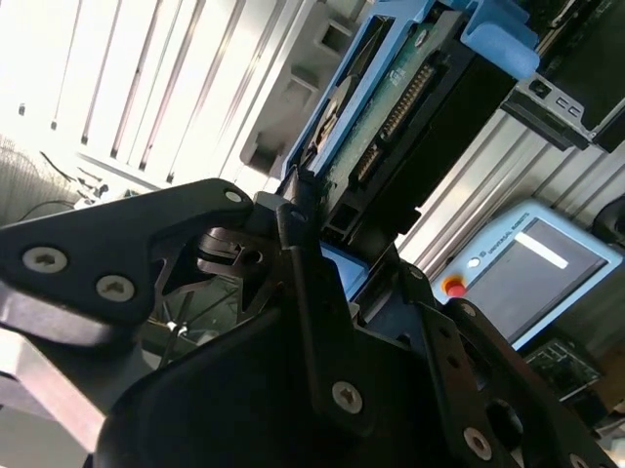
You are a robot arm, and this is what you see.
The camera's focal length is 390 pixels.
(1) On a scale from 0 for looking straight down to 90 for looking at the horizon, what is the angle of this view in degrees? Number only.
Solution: 32
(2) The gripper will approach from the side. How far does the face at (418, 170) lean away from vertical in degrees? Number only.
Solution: 86
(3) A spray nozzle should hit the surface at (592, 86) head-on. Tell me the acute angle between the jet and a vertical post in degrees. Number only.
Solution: 79
